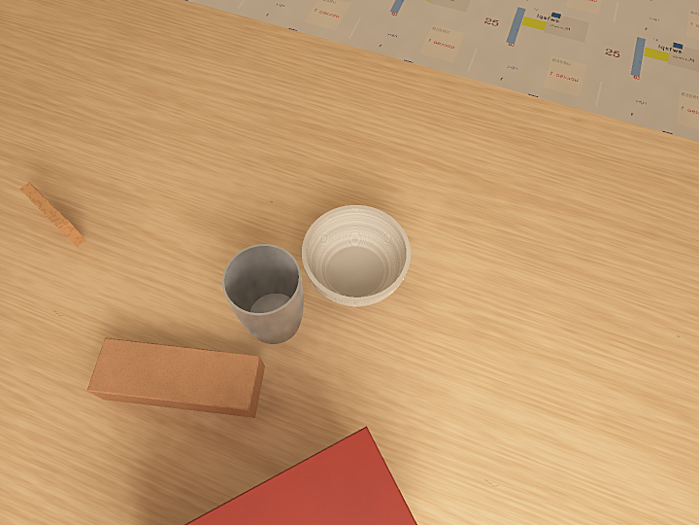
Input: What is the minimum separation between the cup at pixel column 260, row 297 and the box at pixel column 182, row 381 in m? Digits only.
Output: 0.014
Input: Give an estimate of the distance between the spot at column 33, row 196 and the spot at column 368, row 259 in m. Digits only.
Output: 0.272
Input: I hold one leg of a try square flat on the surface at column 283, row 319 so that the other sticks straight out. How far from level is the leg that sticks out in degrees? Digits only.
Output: 1
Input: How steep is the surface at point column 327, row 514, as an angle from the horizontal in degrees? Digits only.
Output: 0
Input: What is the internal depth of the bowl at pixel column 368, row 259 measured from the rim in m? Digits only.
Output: 0.034
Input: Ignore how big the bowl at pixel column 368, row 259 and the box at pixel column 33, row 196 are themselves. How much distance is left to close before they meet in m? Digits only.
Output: 0.186
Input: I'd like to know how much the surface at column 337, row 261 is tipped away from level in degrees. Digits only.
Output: 1
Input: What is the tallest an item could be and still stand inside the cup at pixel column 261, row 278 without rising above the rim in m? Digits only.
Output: 0.070
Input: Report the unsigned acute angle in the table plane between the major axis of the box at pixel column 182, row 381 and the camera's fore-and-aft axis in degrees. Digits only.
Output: 85
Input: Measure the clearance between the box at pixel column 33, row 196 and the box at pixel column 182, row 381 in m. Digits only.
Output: 0.102
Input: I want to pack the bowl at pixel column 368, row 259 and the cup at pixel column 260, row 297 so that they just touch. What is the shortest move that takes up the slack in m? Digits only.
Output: 0.008
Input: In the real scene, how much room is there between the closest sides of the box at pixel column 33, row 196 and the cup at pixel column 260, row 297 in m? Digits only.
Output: 0.151
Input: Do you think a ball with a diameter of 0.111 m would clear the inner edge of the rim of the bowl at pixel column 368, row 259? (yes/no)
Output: no
